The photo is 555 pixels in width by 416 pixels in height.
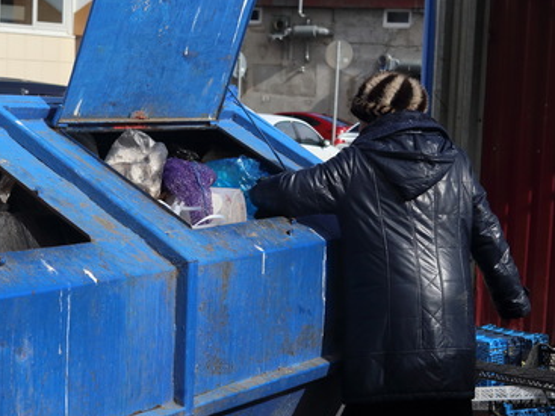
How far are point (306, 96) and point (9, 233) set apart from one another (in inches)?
961

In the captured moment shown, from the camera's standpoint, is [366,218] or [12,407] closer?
[12,407]

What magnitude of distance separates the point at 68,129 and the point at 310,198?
85cm

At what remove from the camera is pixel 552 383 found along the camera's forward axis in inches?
226

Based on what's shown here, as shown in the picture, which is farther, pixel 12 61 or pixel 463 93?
pixel 12 61

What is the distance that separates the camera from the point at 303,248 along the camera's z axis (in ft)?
13.6

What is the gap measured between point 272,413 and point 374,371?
0.39 metres

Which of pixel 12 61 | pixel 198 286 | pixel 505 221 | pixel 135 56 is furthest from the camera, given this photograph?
pixel 12 61

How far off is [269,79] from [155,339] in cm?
2496

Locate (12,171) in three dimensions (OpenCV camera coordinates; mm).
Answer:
(-796, -109, 3796)

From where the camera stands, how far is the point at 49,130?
4.15 metres

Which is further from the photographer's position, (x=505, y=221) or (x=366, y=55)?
(x=366, y=55)

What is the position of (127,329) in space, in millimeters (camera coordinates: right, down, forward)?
(-407, 329, 3432)

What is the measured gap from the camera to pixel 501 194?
713cm

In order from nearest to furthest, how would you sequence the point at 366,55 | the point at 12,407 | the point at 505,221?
the point at 12,407 < the point at 505,221 < the point at 366,55

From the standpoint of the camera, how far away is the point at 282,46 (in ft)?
91.2

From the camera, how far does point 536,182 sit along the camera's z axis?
7.04m

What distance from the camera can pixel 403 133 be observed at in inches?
163

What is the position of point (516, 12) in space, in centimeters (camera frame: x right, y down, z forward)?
(131, -107, 704)

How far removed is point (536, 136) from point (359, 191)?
3.17 m

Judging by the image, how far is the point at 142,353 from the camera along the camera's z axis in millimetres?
3486

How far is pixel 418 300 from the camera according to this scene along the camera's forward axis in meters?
4.05

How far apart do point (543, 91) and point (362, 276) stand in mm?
3242
